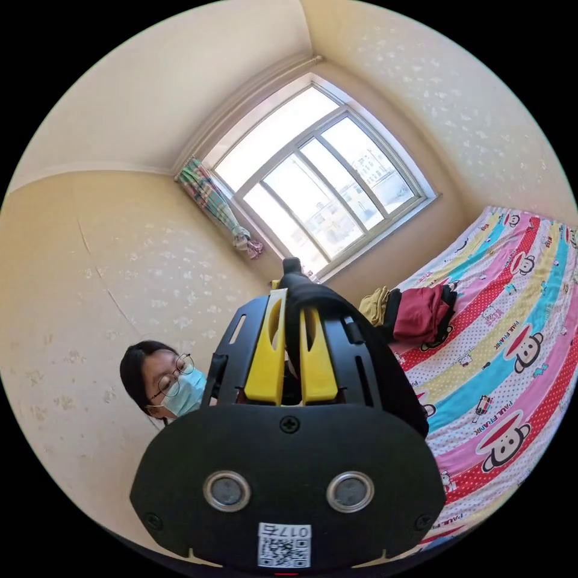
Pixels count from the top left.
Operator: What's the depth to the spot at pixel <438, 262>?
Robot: Estimated at 35.9in.
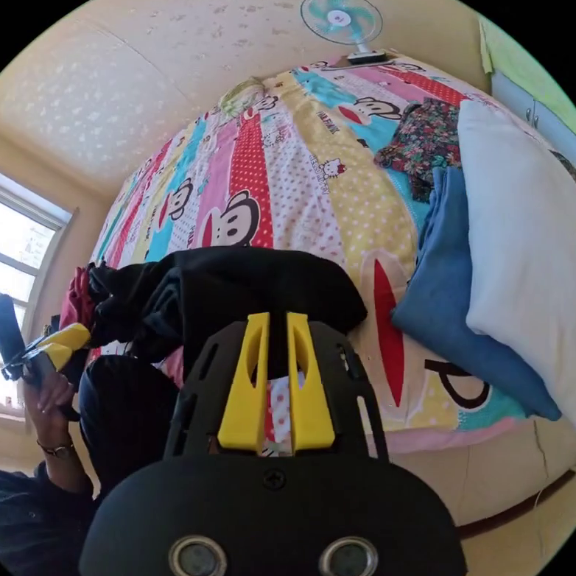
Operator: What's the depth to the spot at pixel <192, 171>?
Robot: Estimated at 23.8in.
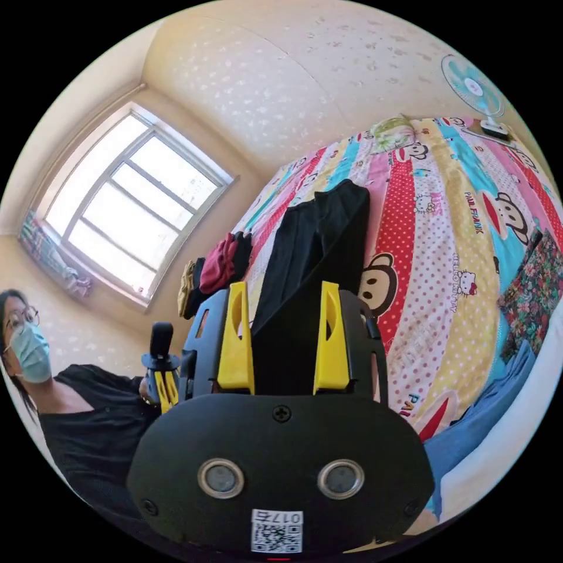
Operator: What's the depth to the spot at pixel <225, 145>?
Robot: Estimated at 53.1in.
